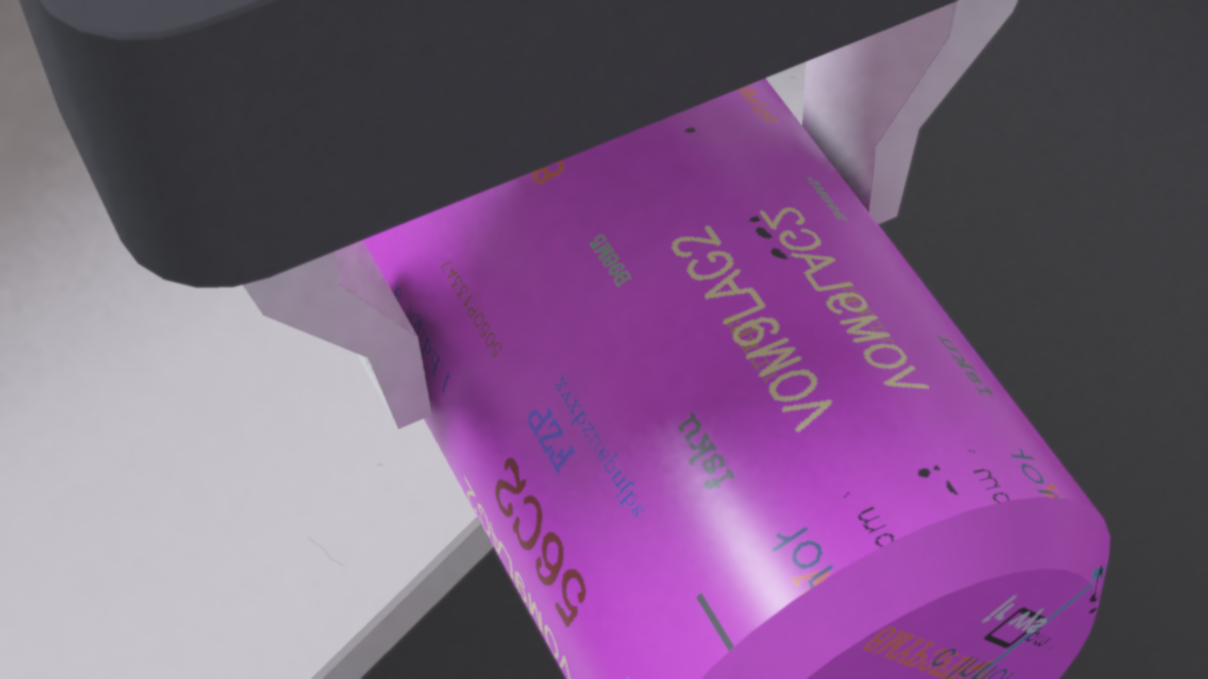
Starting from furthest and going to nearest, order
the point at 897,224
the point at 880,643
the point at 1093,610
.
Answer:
the point at 897,224, the point at 1093,610, the point at 880,643

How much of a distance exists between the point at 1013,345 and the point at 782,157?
1487 mm

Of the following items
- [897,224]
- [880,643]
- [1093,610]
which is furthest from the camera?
[897,224]

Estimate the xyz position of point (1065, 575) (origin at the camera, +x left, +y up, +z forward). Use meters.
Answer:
(-0.055, -0.028, 0.249)

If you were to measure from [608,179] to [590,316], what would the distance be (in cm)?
2.0

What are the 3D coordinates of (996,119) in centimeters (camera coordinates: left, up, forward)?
(-34.9, 19.6, 184.5)

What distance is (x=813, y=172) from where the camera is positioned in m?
0.278

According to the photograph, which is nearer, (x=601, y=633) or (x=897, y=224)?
(x=601, y=633)

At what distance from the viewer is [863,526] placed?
23.5 centimetres

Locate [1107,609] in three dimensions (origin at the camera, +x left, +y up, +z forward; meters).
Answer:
(-0.391, -0.210, 1.611)

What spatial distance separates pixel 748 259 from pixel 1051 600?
0.056 meters

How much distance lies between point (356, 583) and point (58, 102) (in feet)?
1.423

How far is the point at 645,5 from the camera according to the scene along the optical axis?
0.722 feet

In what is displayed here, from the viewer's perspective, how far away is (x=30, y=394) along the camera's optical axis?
0.685m

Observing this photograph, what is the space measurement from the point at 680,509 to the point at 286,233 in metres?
0.058

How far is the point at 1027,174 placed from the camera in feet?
5.957

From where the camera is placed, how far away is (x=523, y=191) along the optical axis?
0.271 m

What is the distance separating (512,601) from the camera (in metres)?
1.606

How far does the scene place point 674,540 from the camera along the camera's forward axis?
243 millimetres

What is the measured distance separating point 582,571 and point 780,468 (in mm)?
29

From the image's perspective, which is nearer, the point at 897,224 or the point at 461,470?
the point at 461,470

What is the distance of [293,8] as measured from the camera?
19.7 centimetres
